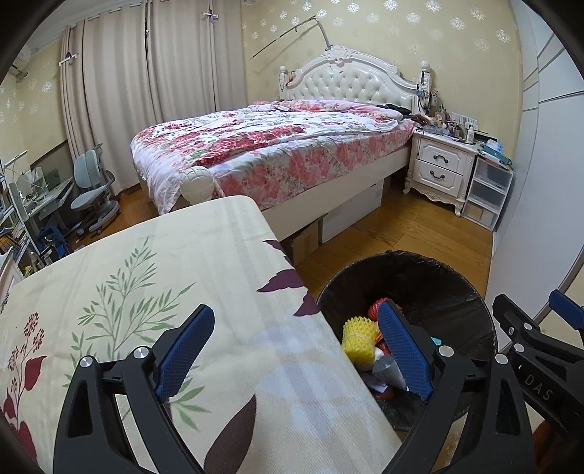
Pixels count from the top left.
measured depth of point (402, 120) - 134 centimeters.
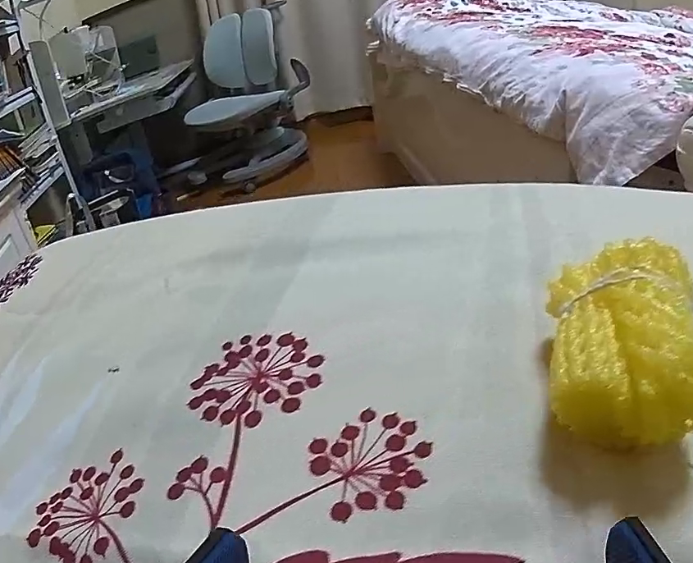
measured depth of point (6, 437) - 20 centimeters.
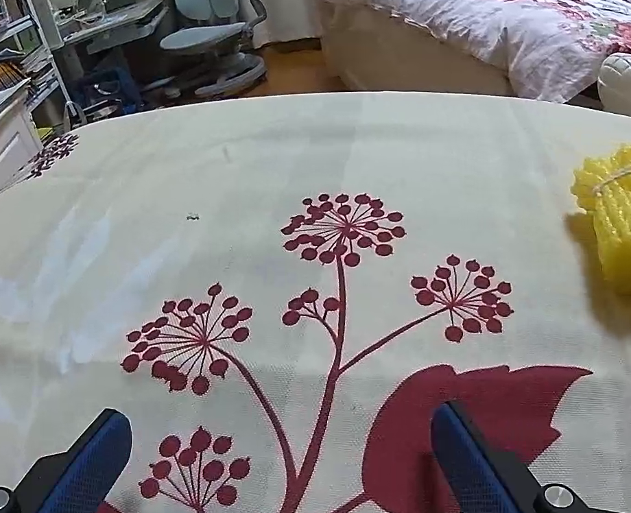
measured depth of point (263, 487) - 11 centimeters.
